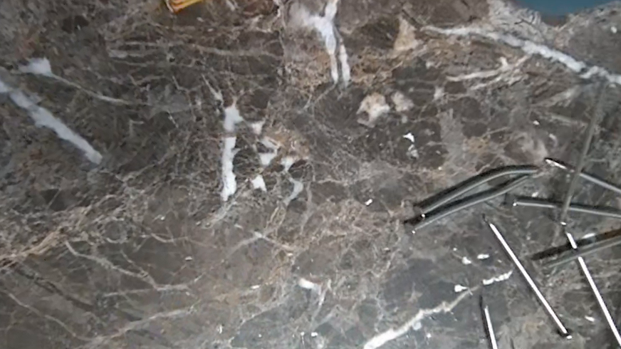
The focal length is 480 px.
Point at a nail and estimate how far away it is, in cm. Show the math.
Pixel: (523, 272)
Endpoints: (487, 219), (568, 338)
Span in the image = √((568 - 487)² + (338 - 219)²) = 144 px
Real span ≈ 7.6 cm
Distance from the camera = focal length × real span / span in the image = 480 × 7.6 / 144 = 25.3 cm
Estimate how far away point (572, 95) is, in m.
0.250
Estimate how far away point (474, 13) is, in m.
0.237
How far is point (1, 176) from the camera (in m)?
0.190
